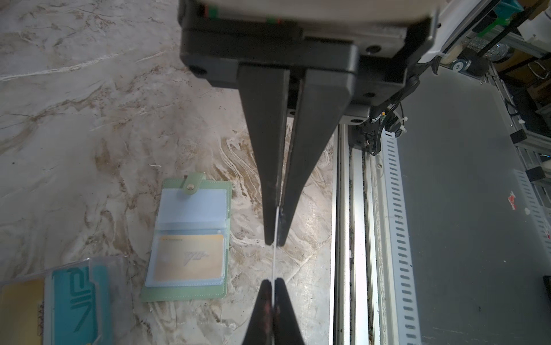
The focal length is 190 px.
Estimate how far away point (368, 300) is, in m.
0.306
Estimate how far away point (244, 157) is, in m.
0.350
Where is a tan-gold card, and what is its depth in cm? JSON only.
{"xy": [189, 259], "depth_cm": 26.3}
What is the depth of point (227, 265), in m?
0.275
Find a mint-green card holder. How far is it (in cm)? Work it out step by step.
Position in the image: (184, 294)
Endpoints: (153, 236), (229, 240)
Size in pixels = √((229 - 153)² + (240 - 236)²) = 76 px
Real size ≈ 10.2 cm
Depth = focal length × real size / size in pixels = 190 × 10.2 / 76 = 25.5 cm
